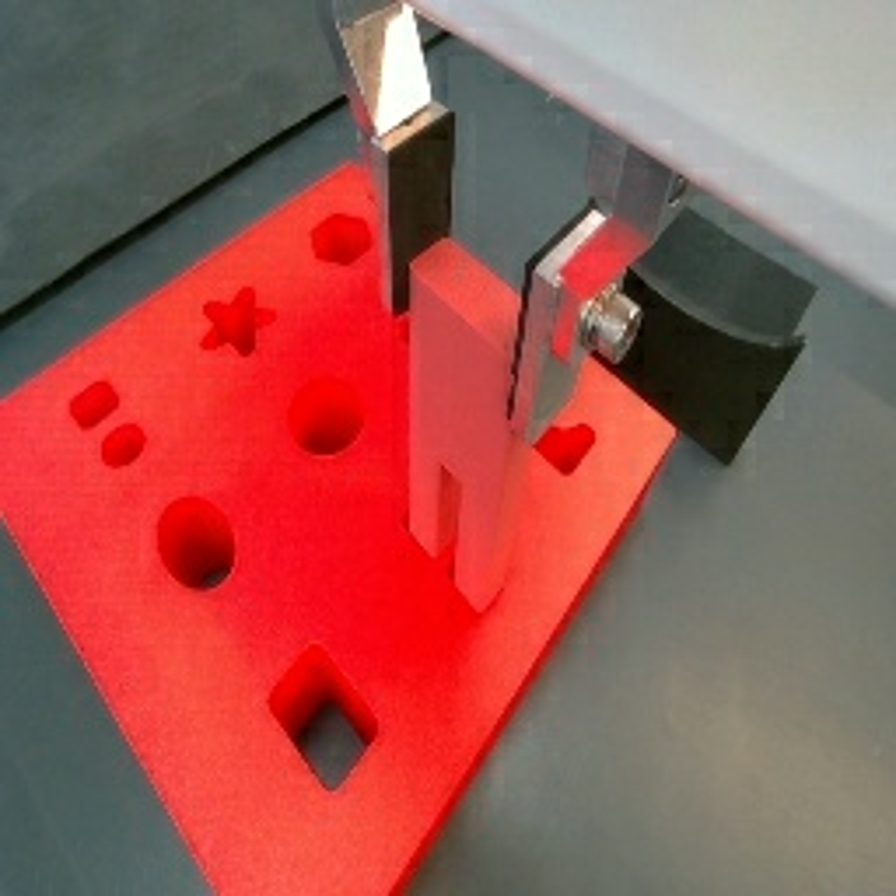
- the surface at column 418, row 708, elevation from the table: 4.9 cm
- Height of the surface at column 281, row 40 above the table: 4.3 cm
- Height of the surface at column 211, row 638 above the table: 5.0 cm
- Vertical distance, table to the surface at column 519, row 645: 4.9 cm
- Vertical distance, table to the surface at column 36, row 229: 2.3 cm
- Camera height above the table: 24.4 cm
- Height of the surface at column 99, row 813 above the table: 0.0 cm
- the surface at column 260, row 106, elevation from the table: 2.1 cm
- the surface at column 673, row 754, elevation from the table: 0.0 cm
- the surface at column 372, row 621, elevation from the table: 5.0 cm
